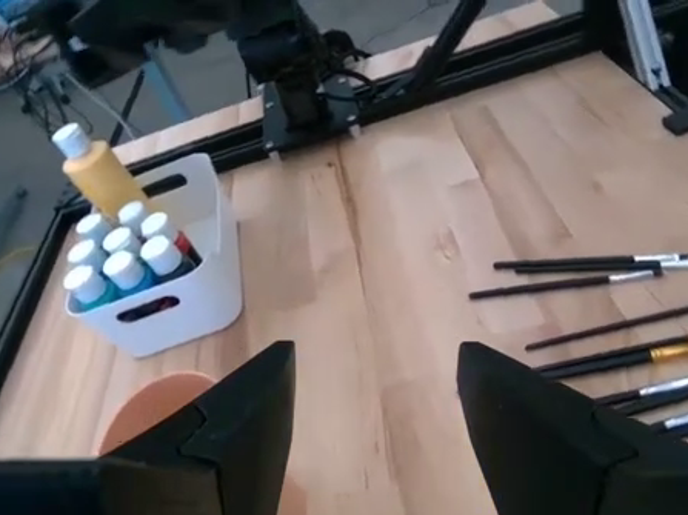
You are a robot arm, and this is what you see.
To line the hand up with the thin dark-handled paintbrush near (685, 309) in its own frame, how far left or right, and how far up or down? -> right 235 mm, then down 82 mm
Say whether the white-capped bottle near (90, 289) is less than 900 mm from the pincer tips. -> yes
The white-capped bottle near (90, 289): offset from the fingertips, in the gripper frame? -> left 217 mm, then down 94 mm, then forward 292 mm
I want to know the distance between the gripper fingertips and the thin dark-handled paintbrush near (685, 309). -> approx. 334 mm
